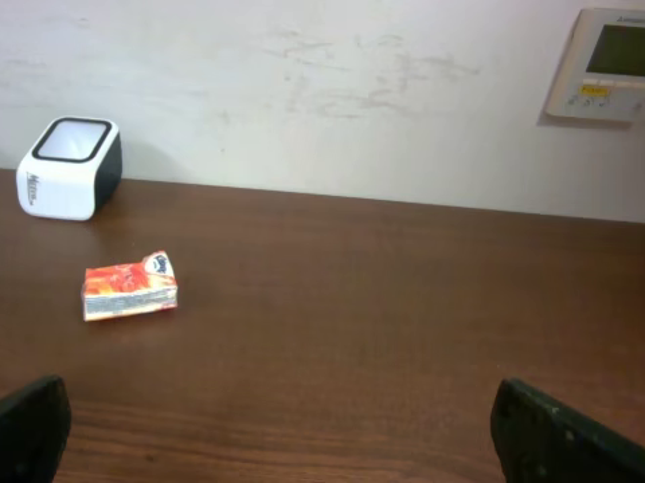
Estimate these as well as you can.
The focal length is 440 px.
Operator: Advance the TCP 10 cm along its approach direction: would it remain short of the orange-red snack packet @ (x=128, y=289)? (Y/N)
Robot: Y
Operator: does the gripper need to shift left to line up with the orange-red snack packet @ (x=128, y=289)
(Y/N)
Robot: Y
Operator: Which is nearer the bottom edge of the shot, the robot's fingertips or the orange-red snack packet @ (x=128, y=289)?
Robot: the robot's fingertips
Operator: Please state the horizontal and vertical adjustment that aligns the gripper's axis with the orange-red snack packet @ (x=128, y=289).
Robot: left 12.4 cm / down 11.2 cm
